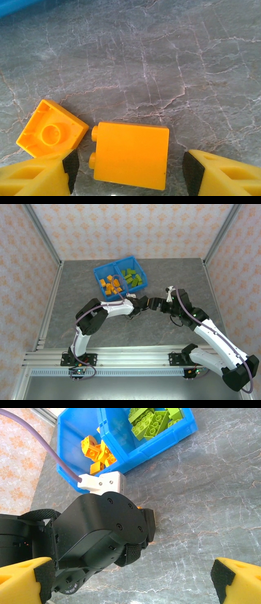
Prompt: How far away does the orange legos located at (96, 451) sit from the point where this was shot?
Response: Roughly 427 millimetres

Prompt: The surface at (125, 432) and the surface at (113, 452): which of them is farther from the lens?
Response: The surface at (125, 432)

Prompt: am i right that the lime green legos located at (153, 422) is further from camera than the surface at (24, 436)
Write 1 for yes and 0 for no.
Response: 0

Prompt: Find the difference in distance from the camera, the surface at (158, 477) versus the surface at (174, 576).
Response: Roughly 72 millimetres

